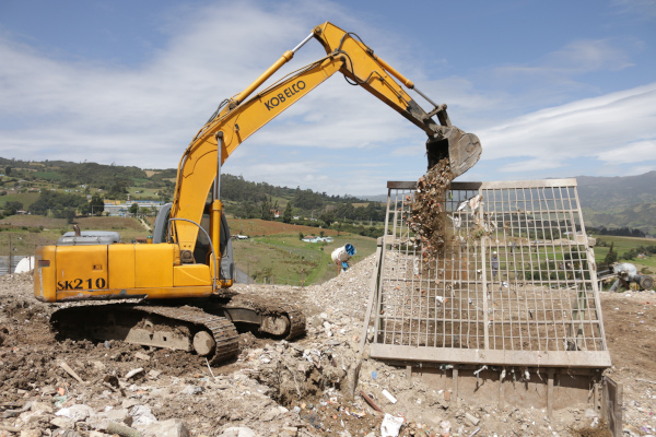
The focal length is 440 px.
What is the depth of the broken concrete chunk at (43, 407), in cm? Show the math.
Opposite edges: (30, 406), (52, 408)
Physical span ≈ 19.0 cm
Apparent span = sqrt((52 - 30)^2 + (408 - 406)^2) = 22 px
Depth = focal length * physical span / apparent span = 440 * 19.0 / 22 = 380.0 cm
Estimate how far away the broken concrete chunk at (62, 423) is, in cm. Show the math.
Opposite edges: (51, 420), (74, 426)
Physical span ≈ 19.3 cm
Apparent span = sqrt((74 - 51)^2 + (426 - 420)^2) = 24 px
Depth = focal length * physical span / apparent span = 440 * 19.3 / 24 = 353.8 cm
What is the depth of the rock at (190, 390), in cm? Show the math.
Opposite edges: (180, 391), (202, 389)
Physical span ≈ 22.5 cm
Apparent span = sqrt((202 - 180)^2 + (391 - 389)^2) = 22 px
Depth = focal length * physical span / apparent span = 440 * 22.5 / 22 = 450.0 cm
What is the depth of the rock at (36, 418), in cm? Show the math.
Opposite edges: (20, 419), (49, 414)
Physical span ≈ 24.1 cm
Apparent span = sqrt((49 - 20)^2 + (419 - 414)^2) = 29 px
Depth = focal length * physical span / apparent span = 440 * 24.1 / 29 = 365.7 cm
